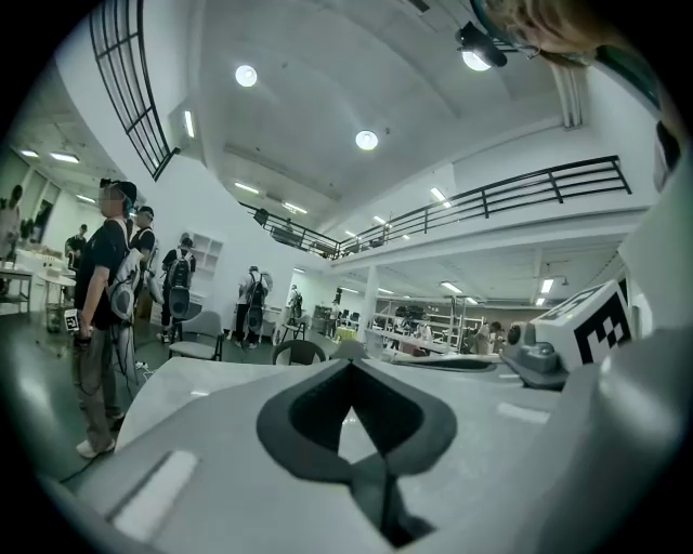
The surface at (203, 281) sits 2.55 metres from the camera.
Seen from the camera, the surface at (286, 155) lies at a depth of 4.54 metres.
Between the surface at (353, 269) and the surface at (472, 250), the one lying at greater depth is the surface at (353, 269).
